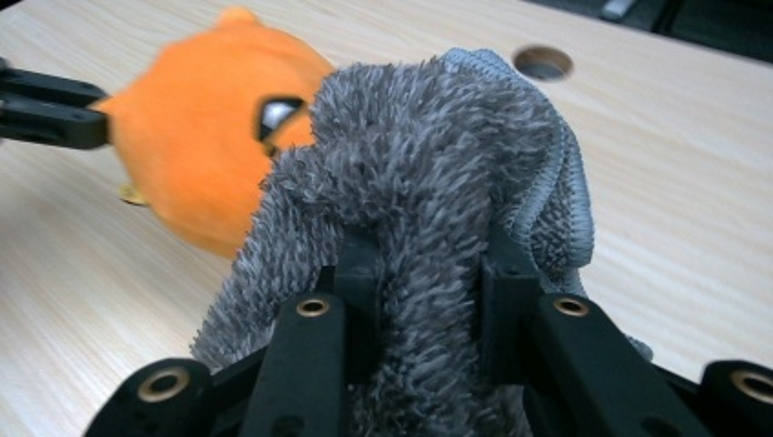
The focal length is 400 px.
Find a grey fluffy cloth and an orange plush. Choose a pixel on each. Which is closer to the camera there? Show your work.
Grey fluffy cloth: at (443, 153), depth ≈ 8.6 cm
Orange plush: at (210, 113), depth ≈ 17.5 cm
Depths: 8.6 < 17.5
Closer: grey fluffy cloth
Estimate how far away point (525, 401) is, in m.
0.073
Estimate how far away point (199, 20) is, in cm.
40.2
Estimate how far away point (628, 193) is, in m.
0.255
